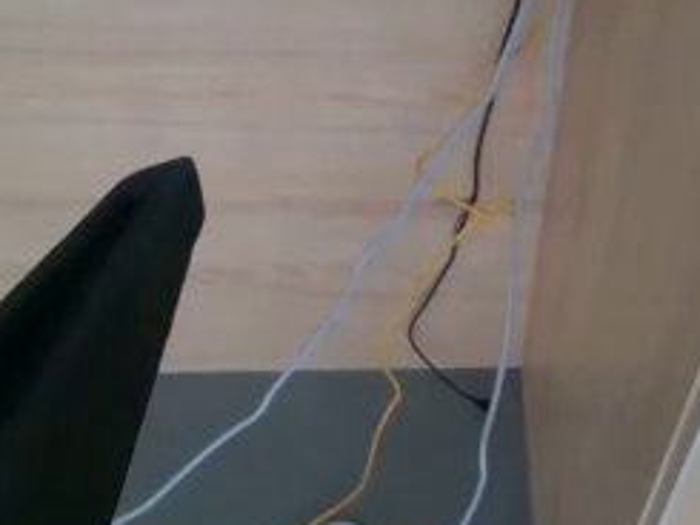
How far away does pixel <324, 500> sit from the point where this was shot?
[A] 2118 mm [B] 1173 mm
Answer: [B]
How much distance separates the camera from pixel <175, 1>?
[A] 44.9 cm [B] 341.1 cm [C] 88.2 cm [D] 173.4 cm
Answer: [C]
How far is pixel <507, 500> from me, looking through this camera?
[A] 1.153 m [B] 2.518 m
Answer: [A]
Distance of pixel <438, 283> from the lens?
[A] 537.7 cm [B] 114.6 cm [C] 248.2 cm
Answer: [B]
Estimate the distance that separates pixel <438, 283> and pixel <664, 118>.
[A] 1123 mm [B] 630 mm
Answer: [B]
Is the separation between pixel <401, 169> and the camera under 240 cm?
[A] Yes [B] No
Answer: [A]
